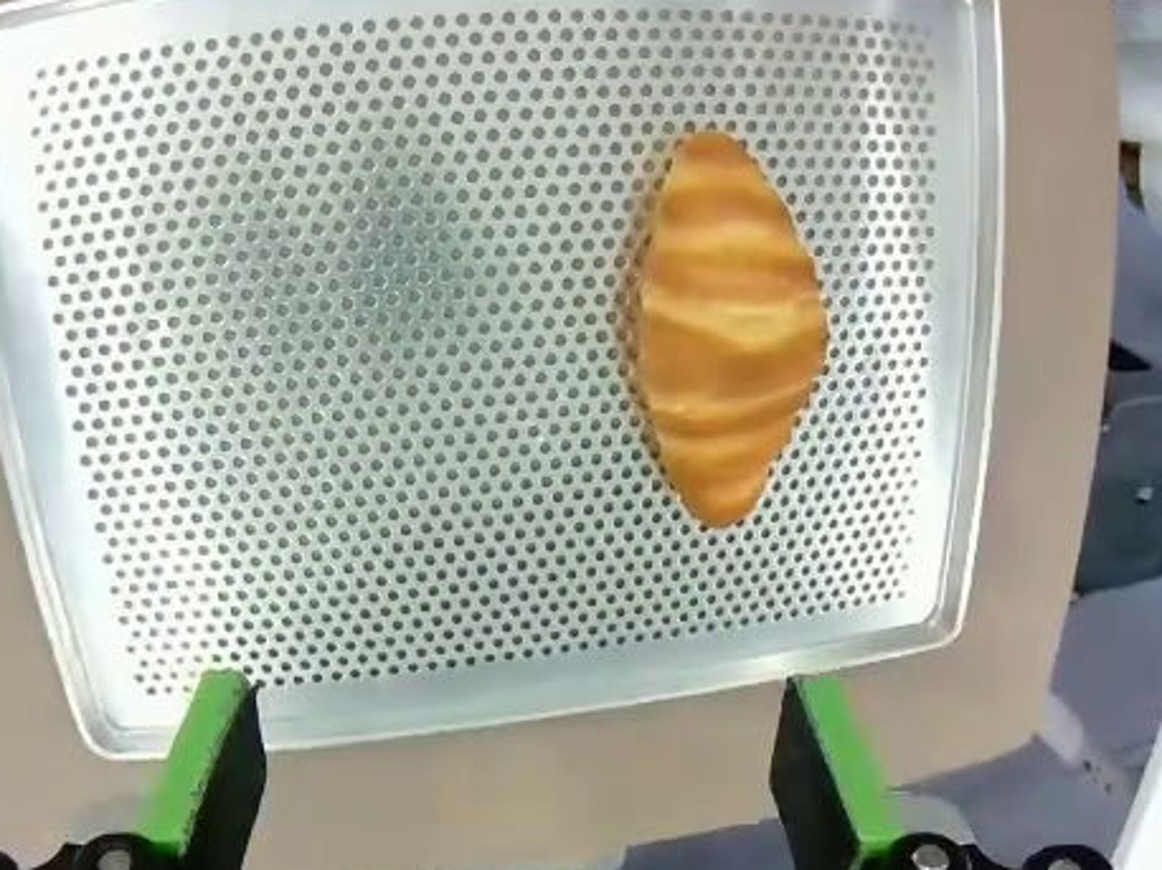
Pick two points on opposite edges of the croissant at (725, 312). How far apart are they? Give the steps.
True span ~ 14.5 cm
Opposite edges: (725, 133), (725, 526)
Span in pixels = 526 - 133 = 393 px
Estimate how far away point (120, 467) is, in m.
0.334
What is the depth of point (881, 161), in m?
0.341
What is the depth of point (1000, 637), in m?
0.426
